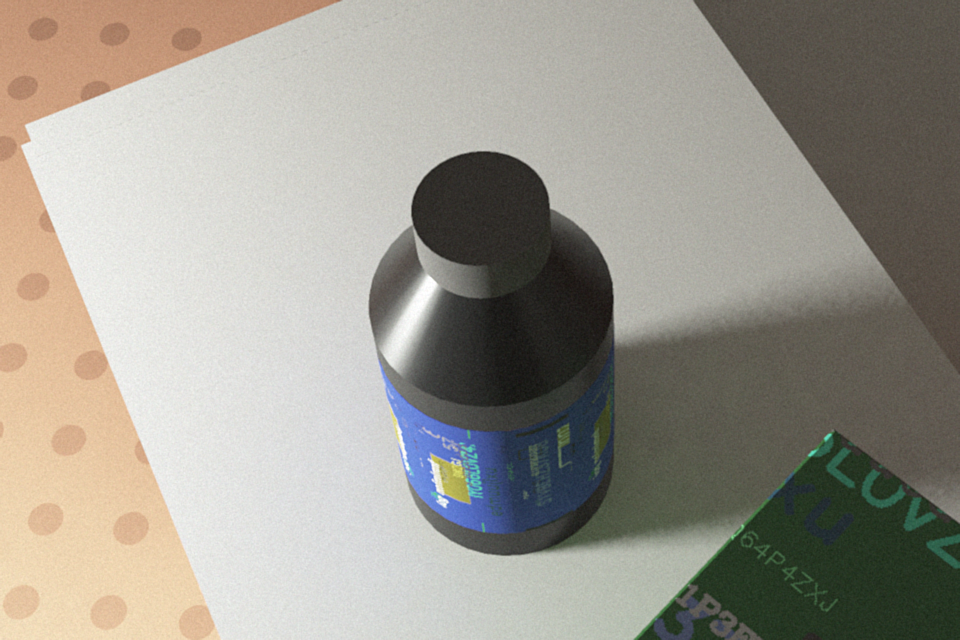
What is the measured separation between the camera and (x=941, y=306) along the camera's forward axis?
2.435ft

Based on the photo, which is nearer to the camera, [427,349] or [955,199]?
[427,349]

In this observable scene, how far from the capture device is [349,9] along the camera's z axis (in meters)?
0.562

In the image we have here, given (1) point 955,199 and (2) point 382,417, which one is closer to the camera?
(2) point 382,417

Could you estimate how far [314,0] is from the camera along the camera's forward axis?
94.5 cm

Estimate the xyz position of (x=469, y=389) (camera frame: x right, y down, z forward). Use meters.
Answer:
(-0.002, 0.016, 0.386)

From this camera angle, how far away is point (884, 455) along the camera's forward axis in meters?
0.468

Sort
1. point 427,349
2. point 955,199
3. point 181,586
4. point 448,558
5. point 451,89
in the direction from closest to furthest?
point 427,349, point 448,558, point 451,89, point 955,199, point 181,586

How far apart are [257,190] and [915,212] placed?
0.955 ft

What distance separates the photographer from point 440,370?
38.6 cm

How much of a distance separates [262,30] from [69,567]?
1.045 ft

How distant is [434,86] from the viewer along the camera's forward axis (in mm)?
544

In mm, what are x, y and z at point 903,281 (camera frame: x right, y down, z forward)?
(180, -16, 732)

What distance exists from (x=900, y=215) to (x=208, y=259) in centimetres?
30.8

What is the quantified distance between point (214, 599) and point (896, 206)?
13.81 inches

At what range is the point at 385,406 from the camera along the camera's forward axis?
48.6 cm

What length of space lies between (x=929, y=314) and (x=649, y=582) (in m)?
0.340

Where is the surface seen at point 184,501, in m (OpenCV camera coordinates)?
(-0.081, 0.050, 0.475)

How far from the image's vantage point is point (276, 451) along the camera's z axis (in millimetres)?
481

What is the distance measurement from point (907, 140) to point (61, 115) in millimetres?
313

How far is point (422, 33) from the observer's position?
1.821 ft

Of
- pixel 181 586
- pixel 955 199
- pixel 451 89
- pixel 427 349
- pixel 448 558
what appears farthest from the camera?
pixel 181 586

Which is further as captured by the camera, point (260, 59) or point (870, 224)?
point (870, 224)
